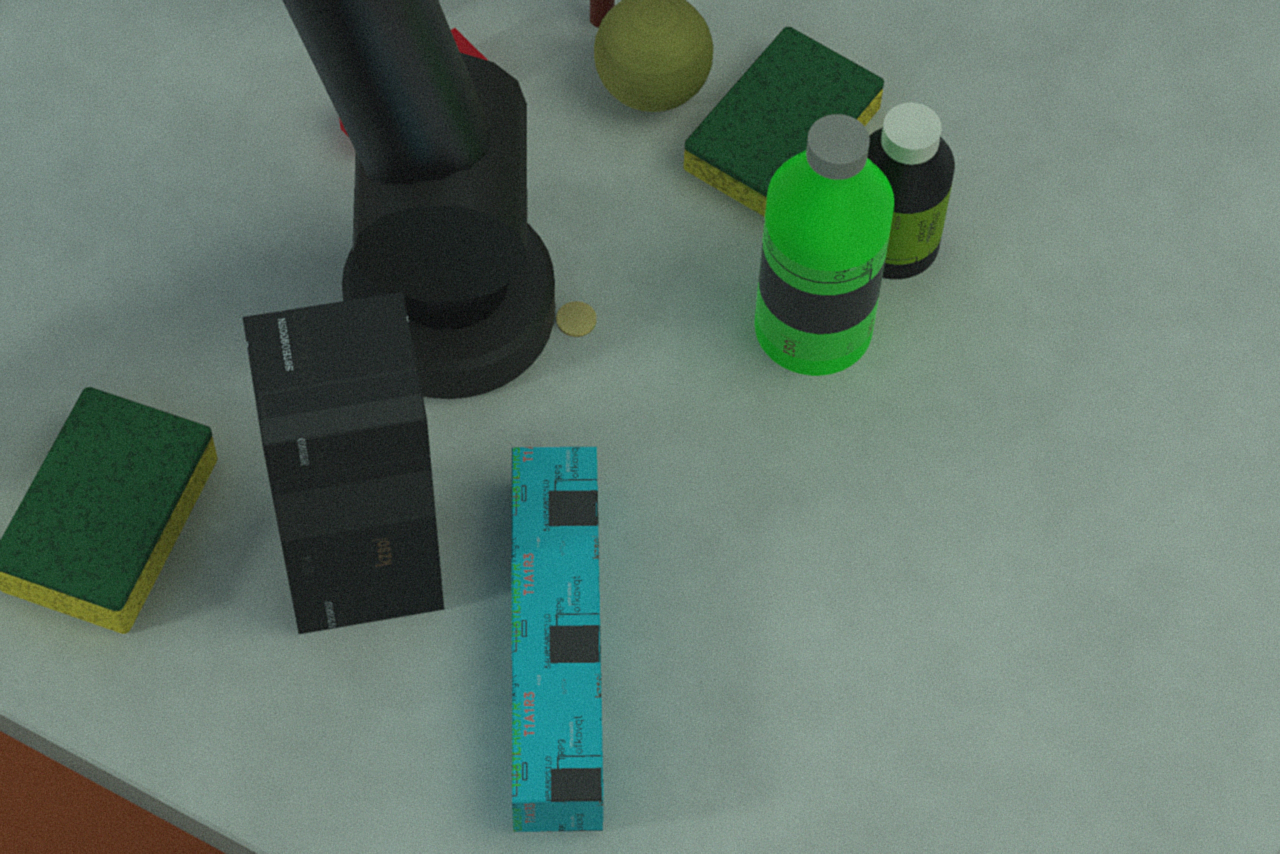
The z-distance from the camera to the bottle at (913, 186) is 146 centimeters.
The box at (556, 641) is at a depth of 137 centimeters.
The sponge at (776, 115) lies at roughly 155 centimeters from the camera.
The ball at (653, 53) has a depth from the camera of 153 centimeters.
